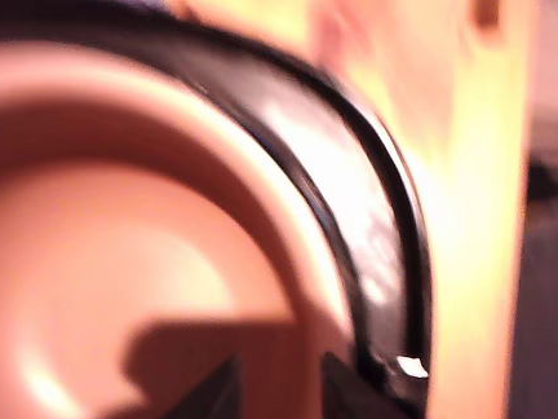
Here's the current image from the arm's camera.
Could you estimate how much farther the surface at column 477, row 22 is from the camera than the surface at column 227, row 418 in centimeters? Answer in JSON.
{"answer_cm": 28.5}

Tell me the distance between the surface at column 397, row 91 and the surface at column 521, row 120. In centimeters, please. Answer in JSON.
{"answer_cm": 8.1}

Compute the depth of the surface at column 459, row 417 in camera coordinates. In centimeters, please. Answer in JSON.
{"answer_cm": 35.9}

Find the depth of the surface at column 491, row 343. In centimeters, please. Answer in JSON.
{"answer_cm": 36.6}

